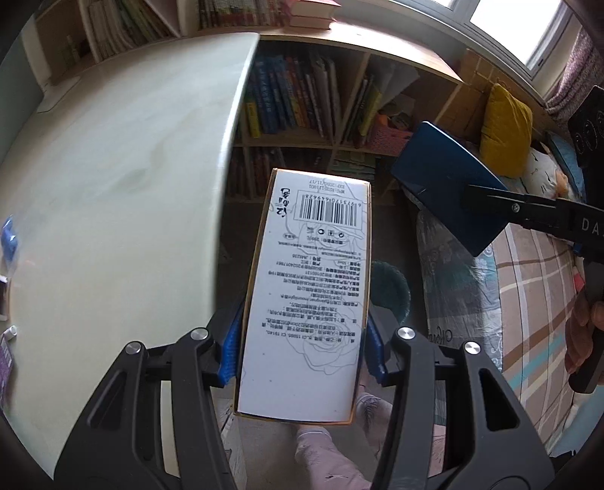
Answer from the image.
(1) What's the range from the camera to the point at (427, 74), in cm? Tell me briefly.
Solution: The point at (427, 74) appears at a camera distance of 54.4cm.
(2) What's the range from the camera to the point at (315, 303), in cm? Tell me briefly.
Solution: The point at (315, 303) appears at a camera distance of 8.5cm.
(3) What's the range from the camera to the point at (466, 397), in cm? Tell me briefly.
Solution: The point at (466, 397) appears at a camera distance of 4.5cm.
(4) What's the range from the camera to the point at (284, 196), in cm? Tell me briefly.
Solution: The point at (284, 196) appears at a camera distance of 10.0cm.
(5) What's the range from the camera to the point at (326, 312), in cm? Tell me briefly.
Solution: The point at (326, 312) appears at a camera distance of 8.4cm.
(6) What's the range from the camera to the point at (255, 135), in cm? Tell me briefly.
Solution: The point at (255, 135) appears at a camera distance of 67.7cm.
